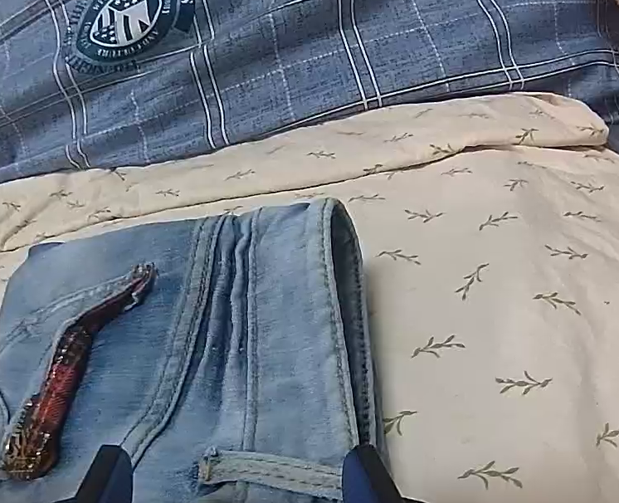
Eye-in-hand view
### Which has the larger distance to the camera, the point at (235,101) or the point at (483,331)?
point at (235,101)

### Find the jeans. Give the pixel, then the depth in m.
(223,398), 0.192 meters

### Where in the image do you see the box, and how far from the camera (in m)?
Box not found

